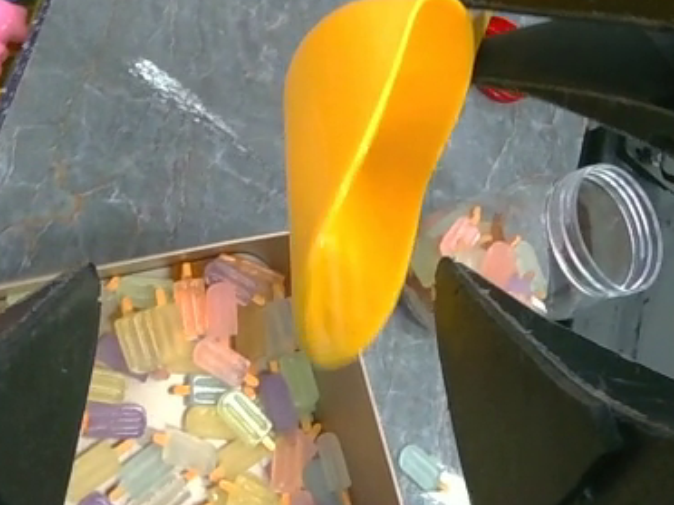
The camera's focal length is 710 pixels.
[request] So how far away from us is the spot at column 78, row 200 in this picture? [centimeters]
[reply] 32.8 cm or so.
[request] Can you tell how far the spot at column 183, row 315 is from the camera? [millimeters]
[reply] Estimated at 335 mm.
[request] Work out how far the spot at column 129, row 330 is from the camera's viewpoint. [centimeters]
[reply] 32.0 cm, roughly.
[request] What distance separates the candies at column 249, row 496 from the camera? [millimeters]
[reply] Looks like 340 mm.
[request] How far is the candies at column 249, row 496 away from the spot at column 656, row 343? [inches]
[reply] approx 13.5 in
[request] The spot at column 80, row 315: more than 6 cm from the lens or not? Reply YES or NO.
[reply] YES
